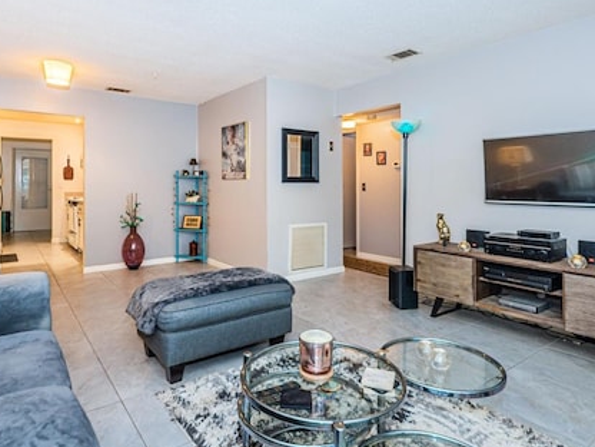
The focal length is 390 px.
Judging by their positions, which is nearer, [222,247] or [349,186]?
[222,247]

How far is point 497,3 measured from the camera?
9.77ft

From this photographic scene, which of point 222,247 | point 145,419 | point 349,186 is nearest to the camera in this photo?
point 145,419

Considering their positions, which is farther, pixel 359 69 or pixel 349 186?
pixel 349 186

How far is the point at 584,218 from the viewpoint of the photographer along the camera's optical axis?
10.4ft

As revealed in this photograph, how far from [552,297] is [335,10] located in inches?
109

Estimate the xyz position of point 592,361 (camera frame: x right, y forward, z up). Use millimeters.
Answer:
(1948, 2683, -923)

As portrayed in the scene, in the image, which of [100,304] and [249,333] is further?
[100,304]

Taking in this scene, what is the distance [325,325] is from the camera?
325 cm

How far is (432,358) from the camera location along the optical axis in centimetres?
192

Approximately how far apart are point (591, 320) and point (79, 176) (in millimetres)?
8329

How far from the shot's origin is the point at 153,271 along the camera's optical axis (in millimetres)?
5410

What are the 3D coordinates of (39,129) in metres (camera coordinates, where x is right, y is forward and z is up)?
(-4.88, 7.26, 1.75)

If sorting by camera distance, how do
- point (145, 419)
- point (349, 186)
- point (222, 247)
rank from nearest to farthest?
1. point (145, 419)
2. point (222, 247)
3. point (349, 186)

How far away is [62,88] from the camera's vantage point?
4.50 meters

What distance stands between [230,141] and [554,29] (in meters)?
3.59

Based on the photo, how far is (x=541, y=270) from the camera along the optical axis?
9.71ft

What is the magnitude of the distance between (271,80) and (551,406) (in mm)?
4065

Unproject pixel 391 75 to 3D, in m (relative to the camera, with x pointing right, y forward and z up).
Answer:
(1.05, 4.67, 1.68)

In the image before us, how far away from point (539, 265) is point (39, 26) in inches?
170

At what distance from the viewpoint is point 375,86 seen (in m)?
4.85

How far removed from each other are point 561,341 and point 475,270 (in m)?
0.77

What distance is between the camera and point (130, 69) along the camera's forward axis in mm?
4340
